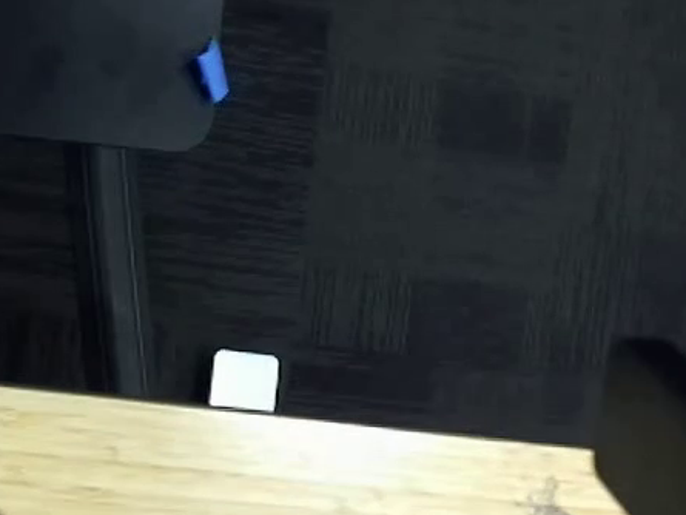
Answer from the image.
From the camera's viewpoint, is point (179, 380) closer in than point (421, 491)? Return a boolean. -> false
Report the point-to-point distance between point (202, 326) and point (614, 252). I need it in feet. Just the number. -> 1.8
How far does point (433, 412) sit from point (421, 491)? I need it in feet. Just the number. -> 2.7
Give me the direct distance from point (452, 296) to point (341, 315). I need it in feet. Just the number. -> 0.5
